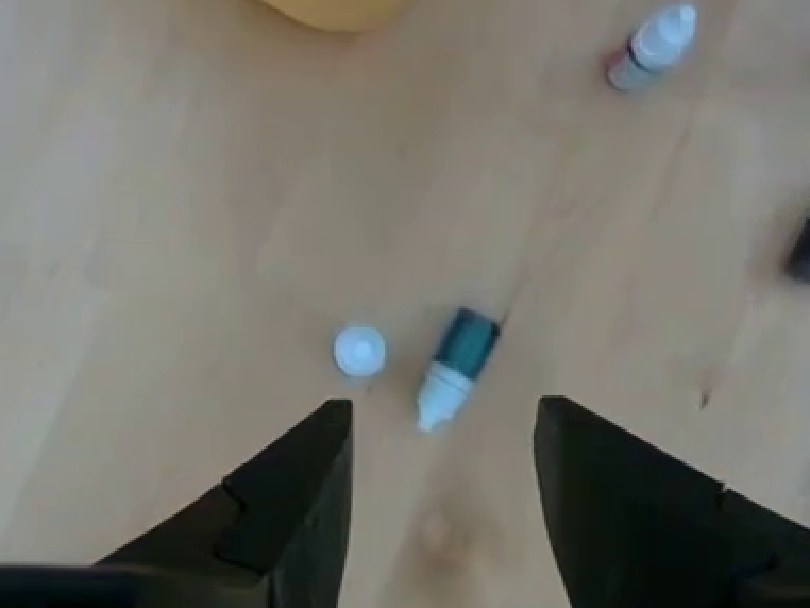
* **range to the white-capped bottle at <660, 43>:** 249 mm
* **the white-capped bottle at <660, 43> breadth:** 19 mm
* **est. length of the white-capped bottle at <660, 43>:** 42 mm
